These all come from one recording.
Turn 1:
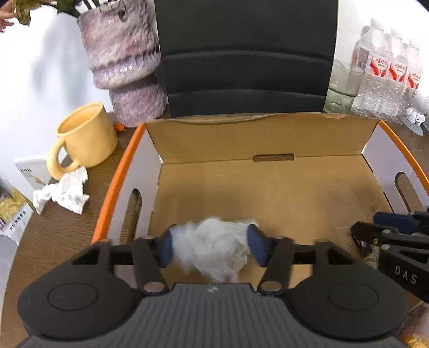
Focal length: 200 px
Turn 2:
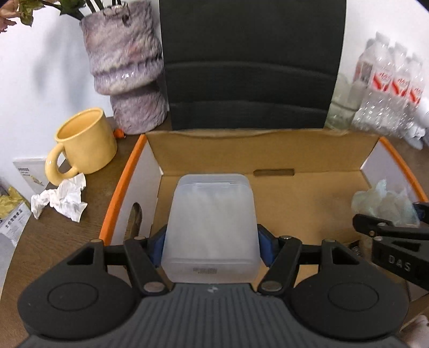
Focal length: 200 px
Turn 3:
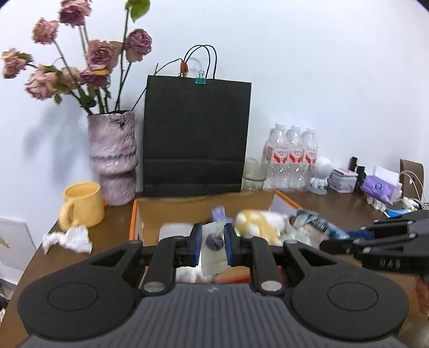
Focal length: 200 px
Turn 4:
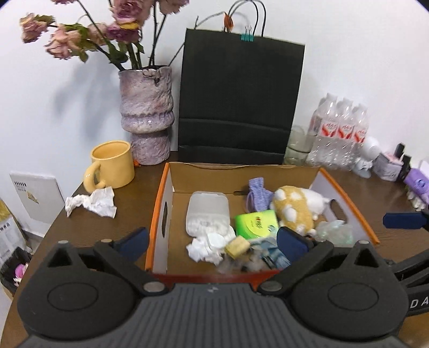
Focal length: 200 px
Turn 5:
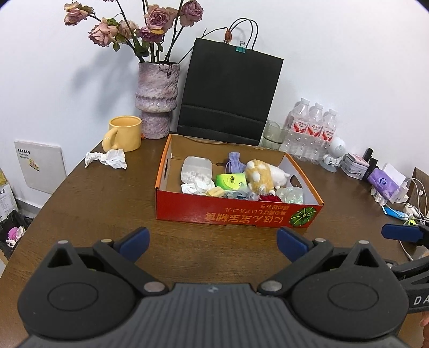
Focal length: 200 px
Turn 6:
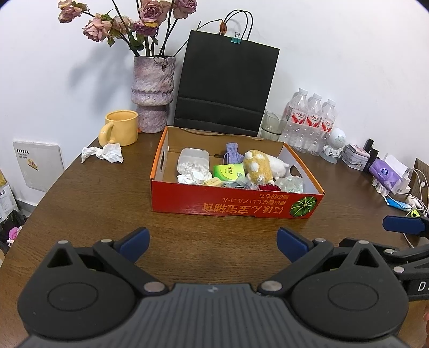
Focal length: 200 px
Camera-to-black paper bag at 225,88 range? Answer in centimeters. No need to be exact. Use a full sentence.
The scene depth at the black paper bag at 225,88 is 52 cm.
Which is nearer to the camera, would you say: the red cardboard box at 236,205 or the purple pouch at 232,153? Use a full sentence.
In the depth comparison of the red cardboard box at 236,205 and the purple pouch at 232,153, the closer one is the red cardboard box.
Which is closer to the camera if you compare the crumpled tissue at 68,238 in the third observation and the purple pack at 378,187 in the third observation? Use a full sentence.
Between the crumpled tissue at 68,238 in the third observation and the purple pack at 378,187 in the third observation, the lens is nearest to the crumpled tissue.
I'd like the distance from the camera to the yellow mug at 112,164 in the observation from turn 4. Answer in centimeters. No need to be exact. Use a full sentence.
As far as I can tell, the yellow mug at 112,164 in the observation from turn 4 is 37 cm from the camera.
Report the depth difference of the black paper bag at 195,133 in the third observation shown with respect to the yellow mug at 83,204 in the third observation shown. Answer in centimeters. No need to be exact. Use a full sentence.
The black paper bag at 195,133 in the third observation shown sits deeper in the scene than the yellow mug at 83,204 in the third observation shown, by 10 cm.
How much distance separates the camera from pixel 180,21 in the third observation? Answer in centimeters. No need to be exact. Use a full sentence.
The camera sees pixel 180,21 in the third observation at a depth of 44 cm.
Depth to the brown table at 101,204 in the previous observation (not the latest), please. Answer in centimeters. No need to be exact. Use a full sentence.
The distance between the lens and the brown table at 101,204 in the previous observation (not the latest) is 35 cm.
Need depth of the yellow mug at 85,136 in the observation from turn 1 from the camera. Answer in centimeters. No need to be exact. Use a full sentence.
The estimated depth of the yellow mug at 85,136 in the observation from turn 1 from the camera is 25 cm.
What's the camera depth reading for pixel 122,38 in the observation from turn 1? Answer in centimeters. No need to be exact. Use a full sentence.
Pixel 122,38 in the observation from turn 1 has a depth from the camera of 22 cm.
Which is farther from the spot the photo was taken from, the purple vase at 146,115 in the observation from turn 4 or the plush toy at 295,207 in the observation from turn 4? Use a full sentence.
Out of the purple vase at 146,115 in the observation from turn 4 and the plush toy at 295,207 in the observation from turn 4, the one further from the camera is the purple vase.
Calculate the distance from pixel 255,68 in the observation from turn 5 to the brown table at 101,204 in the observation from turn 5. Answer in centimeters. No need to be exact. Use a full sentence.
The brown table at 101,204 in the observation from turn 5 lies at a distance from pixel 255,68 in the observation from turn 5 of about 51 cm.
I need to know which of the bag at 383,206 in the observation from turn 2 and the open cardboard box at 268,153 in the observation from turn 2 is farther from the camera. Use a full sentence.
Of the bag at 383,206 in the observation from turn 2 and the open cardboard box at 268,153 in the observation from turn 2, the one with the larger depth is the open cardboard box.
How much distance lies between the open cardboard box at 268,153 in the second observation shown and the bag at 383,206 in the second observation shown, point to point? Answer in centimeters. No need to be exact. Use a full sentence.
Measured in 3D, the distance from the open cardboard box at 268,153 in the second observation shown to the bag at 383,206 in the second observation shown is 15 cm.
